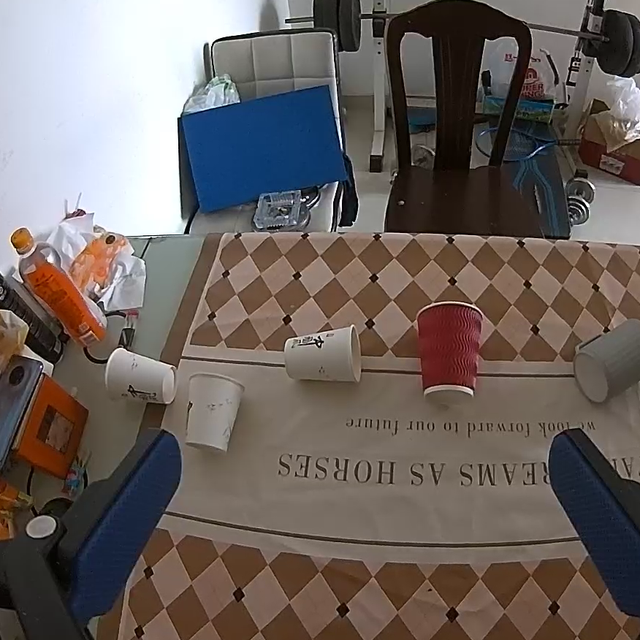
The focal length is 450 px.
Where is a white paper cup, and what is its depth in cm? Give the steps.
Location: (324, 353)
Edge pixels: (322, 332), (322, 381)
Apparent size = 381 - 332 = 49 px
True size ≈ 6.2 cm
Distance = focal length × true size / apparent size = 450 × 6.2 / 49 = 56.9 cm
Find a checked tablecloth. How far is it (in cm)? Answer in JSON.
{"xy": [432, 543], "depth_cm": 46.1}
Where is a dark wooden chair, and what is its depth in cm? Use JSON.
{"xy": [462, 134], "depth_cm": 130.0}
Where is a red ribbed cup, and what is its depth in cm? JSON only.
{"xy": [451, 348], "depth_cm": 54.0}
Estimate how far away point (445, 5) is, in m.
1.039
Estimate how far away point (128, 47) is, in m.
0.799
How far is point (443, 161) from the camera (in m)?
1.373
